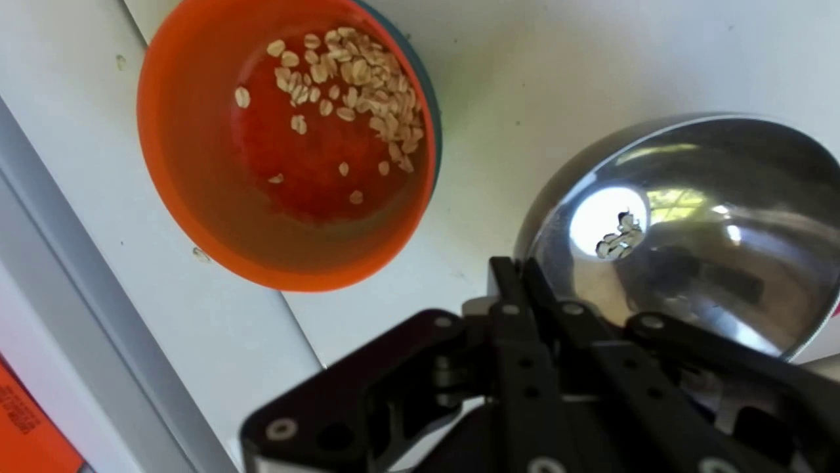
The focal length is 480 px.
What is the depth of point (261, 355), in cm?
28.6
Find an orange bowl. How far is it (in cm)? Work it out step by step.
Position in the image: (197, 216)
Opposite edges: (141, 146), (440, 146)
Size in the image = 440 - 141 = 299 px
True size ~ 11.9 cm
Depth = focal length * true size / size in the image = 480 * 11.9 / 299 = 19.1 cm
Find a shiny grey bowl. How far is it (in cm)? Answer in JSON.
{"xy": [735, 263], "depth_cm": 18.4}
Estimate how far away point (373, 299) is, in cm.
26.4
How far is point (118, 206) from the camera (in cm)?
26.5
